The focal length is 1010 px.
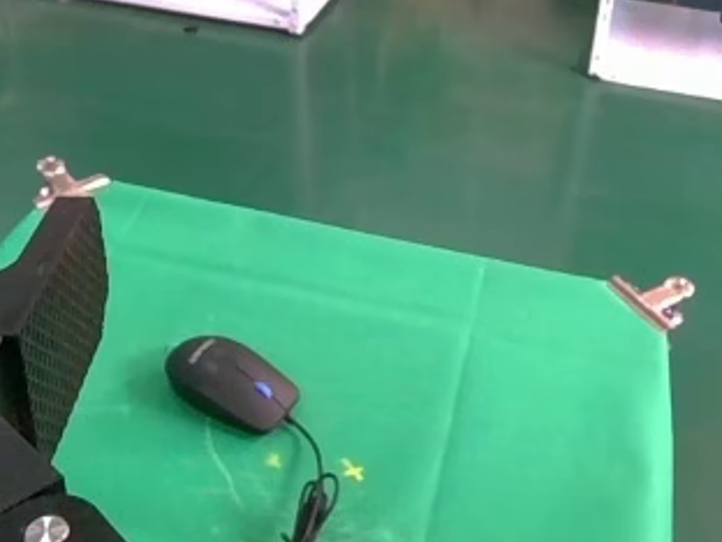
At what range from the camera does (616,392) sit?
78.2 centimetres

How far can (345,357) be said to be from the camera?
796mm

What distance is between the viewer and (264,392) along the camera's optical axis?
718 mm

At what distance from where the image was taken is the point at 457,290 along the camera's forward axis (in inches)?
33.94

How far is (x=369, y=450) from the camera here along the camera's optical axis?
2.394 feet

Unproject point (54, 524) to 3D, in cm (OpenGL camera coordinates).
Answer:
(-2.7, -2.2, -9.1)

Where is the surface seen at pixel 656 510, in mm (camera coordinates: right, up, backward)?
(201, -162, -703)

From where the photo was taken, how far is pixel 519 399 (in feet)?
2.542

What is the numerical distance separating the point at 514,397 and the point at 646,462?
0.345ft

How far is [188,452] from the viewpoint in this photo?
717mm

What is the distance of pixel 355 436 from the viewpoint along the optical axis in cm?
73.8

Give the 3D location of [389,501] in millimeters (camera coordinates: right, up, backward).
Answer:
(20, -154, -699)

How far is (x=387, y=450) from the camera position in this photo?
2.397 feet
